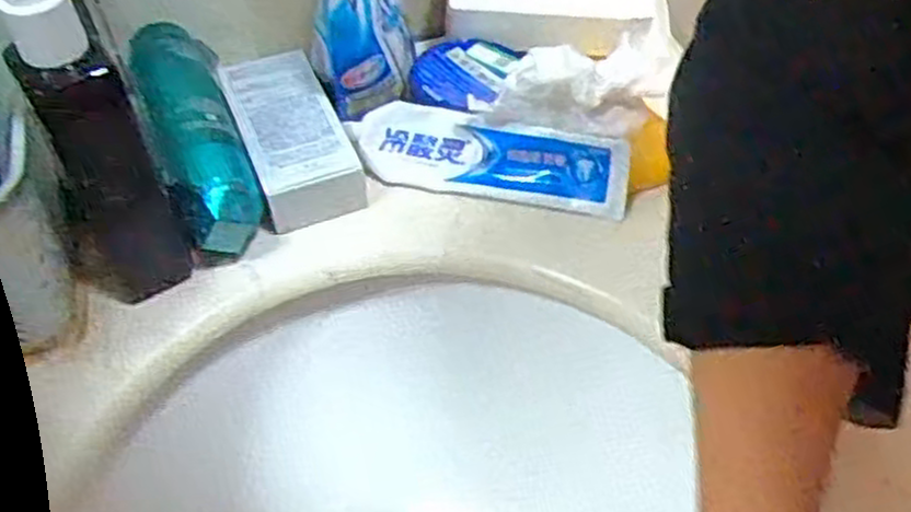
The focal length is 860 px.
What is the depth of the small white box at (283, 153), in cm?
47.0
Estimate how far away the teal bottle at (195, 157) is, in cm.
46.3
